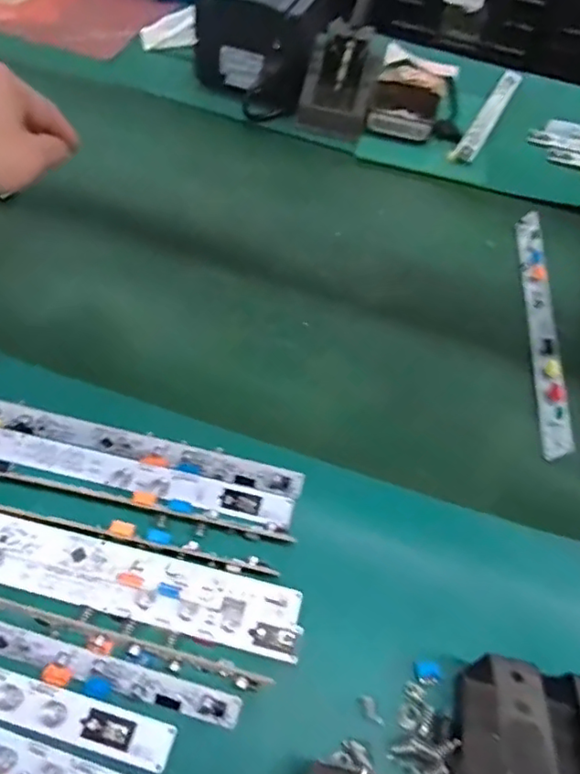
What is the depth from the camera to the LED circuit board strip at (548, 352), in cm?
52.4
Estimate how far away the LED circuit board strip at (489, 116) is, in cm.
76.0
